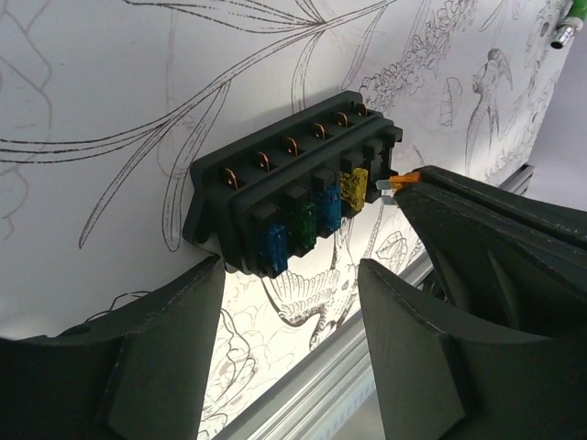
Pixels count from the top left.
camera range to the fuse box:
127 mm
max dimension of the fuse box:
100 mm
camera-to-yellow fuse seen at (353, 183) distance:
150 mm
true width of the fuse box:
50 mm
